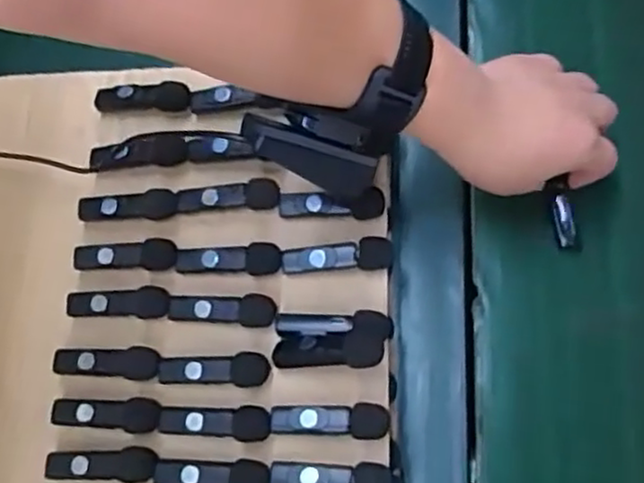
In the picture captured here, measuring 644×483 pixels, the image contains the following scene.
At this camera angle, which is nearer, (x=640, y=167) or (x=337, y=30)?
(x=337, y=30)

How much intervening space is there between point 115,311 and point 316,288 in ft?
0.40

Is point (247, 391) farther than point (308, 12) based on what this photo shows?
Yes

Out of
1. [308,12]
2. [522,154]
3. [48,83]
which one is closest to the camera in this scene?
[308,12]

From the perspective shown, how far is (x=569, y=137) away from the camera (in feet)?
1.28

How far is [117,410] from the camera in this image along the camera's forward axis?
41.7 cm

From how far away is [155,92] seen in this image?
1.529ft

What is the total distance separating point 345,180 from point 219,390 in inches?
5.68

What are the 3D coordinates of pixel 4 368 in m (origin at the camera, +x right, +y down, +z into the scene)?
(-0.199, 0.080, 0.447)

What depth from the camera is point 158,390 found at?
418 millimetres

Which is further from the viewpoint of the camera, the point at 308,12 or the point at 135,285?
the point at 135,285

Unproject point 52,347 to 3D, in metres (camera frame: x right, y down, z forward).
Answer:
(-0.165, 0.065, 0.436)

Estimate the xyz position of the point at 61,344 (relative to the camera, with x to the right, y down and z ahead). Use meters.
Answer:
(-0.159, 0.063, 0.434)

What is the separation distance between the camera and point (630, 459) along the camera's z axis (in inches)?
16.86

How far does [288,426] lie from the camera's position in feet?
1.30

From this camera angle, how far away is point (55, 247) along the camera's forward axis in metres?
0.46

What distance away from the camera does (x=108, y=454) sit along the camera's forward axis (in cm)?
41.0

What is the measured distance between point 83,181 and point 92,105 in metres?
0.06

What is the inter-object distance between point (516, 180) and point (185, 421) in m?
0.24

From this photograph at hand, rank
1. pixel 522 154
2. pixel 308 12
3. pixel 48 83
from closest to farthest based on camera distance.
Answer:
pixel 308 12 → pixel 522 154 → pixel 48 83

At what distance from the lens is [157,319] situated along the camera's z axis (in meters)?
0.43

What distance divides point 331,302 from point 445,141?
0.395ft

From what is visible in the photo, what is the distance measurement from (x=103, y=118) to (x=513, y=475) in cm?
35.4
